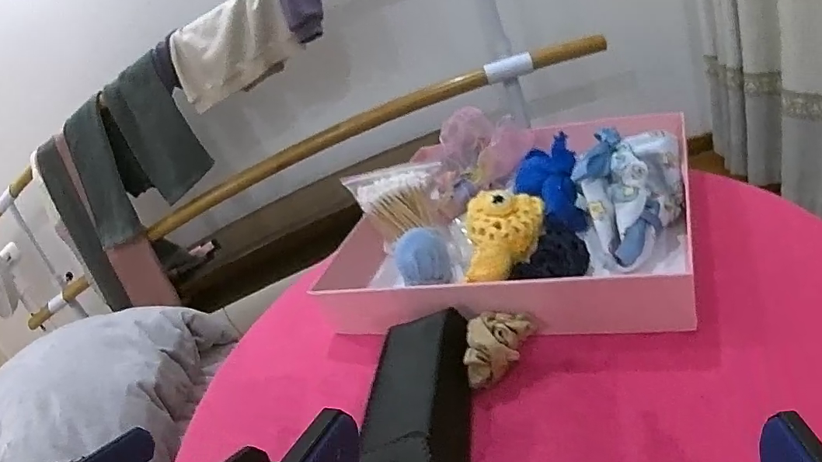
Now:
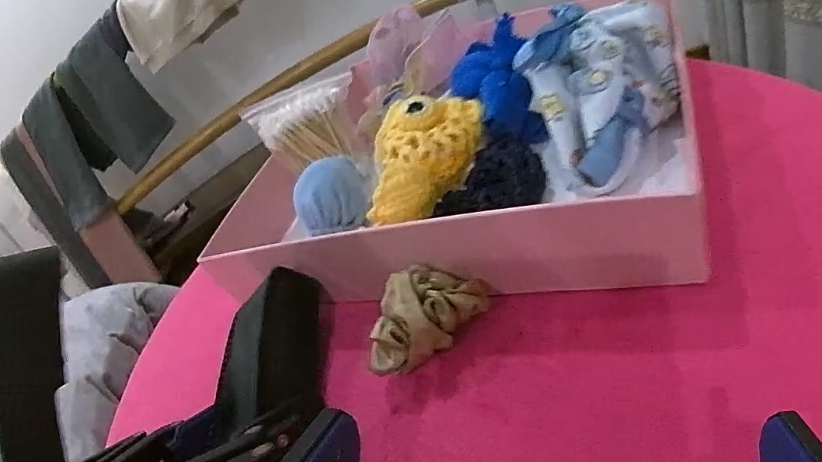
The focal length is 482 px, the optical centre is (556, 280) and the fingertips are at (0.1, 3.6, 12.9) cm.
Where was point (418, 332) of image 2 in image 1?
[502, 355]
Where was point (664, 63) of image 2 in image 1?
[674, 179]
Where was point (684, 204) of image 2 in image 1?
[683, 280]
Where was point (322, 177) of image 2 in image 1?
[420, 242]
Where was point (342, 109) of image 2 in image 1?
[427, 189]
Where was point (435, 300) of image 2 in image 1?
[516, 334]
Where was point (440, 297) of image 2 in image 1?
[512, 334]
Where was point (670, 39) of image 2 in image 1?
[680, 160]
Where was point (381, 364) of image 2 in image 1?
[474, 380]
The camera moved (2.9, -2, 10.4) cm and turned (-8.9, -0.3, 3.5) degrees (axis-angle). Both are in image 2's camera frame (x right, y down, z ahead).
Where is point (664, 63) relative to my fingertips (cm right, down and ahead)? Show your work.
Match in image 1: (674, 179)
Lens distortion: too large to triangulate
Estimated depth ≈ 23.7 cm
Right of the camera ≈ 5.9 cm
Down from the camera ≈ -11.8 cm
Offset = (right, down, depth) - fingertips = (5.9, -11.8, 23.7) - (0.1, 3.6, 12.9) = (5.8, -15.4, 10.8) cm
Is that point where the fingertips would close? no
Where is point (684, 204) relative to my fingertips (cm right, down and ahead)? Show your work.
Match in image 1: (683, 280)
Lens distortion: small
Corrected for the turn = (683, 280) rotated by (8.9, 0.3, -3.5) degrees = (685, 197)
Disparity in y = 197 - 204 = -7 px, too small to triangulate
Estimated depth ≈ 15.3 cm
Right of the camera ≈ 4.2 cm
Down from the camera ≈ -2.5 cm
Offset = (right, down, depth) - fingertips = (4.2, -2.5, 15.3) - (0.1, 3.6, 12.9) = (4.1, -6.1, 2.4) cm
Is that point where the fingertips would close? no
